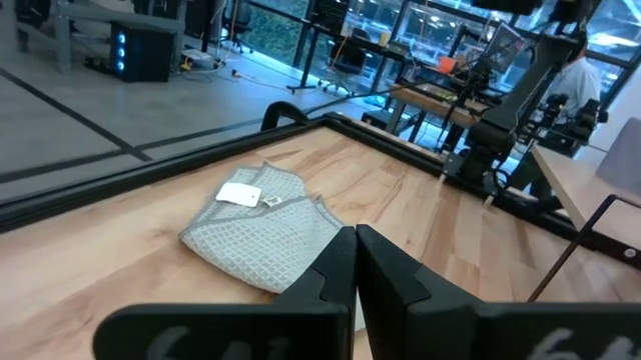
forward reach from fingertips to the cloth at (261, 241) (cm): 19
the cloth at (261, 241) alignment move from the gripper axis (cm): left: 7, down: 11
